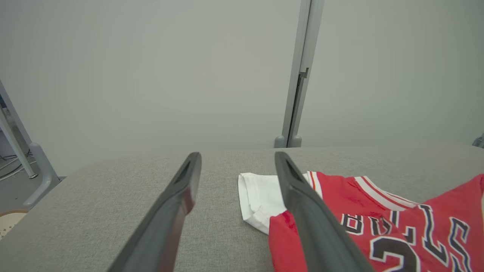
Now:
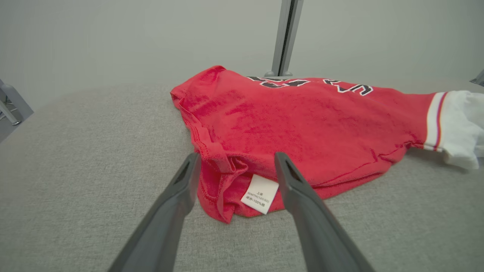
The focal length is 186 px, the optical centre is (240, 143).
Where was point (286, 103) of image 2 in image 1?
hidden
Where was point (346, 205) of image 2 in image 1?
out of view
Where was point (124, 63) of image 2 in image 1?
[147, 127]
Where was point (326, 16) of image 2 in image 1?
[330, 89]
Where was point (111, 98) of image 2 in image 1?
[137, 173]
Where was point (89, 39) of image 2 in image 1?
[118, 107]
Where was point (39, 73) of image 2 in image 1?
[66, 132]
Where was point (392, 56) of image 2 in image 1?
[395, 120]
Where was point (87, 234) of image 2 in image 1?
out of view
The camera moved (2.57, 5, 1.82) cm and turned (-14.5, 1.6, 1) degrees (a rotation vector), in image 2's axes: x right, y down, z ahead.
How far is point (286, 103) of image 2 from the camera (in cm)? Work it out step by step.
In image 1: hidden, so can't triangulate
Estimated depth ~ 20.9 cm
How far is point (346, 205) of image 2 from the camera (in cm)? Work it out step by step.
In image 1: out of view, so can't triangulate
Estimated depth ~ 17.5 cm
